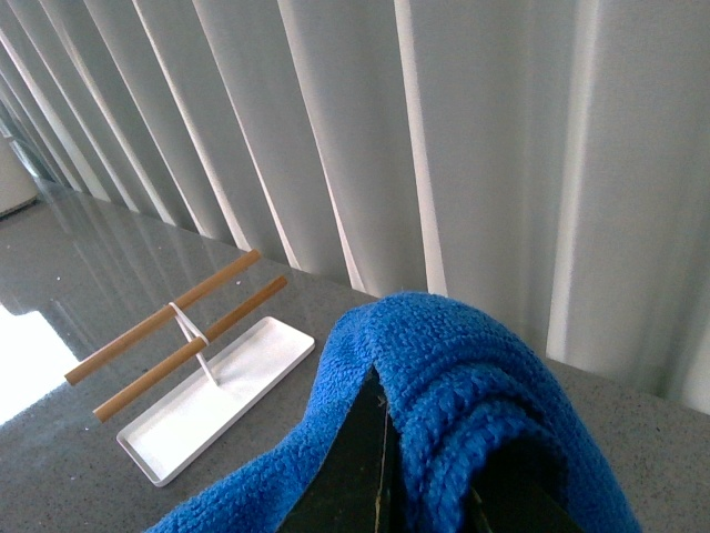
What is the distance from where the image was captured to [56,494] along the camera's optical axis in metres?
0.497

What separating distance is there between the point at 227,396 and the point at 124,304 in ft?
1.260

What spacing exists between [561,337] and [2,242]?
4.709ft

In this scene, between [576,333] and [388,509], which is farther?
[576,333]

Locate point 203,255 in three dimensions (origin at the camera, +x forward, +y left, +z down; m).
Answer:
(0.925, 0.317, -0.034)

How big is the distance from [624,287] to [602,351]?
9.2 centimetres

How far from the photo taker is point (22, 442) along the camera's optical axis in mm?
575

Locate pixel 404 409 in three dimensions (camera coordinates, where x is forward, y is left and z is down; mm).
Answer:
(74, -8, 23)

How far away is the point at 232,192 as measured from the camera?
31.05 inches

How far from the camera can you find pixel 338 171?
56.8 cm

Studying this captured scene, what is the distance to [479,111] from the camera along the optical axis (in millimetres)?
427

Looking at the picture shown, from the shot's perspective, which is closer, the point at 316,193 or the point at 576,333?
the point at 576,333

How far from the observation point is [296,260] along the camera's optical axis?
0.787 metres

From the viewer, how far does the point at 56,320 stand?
0.823 metres

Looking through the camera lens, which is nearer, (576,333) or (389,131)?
(576,333)

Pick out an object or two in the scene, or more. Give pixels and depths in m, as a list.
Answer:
- tray (256, 360): 0.612 m
- towel (477, 401): 0.072 m

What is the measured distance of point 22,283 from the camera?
3.220 feet

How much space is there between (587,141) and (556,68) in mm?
72
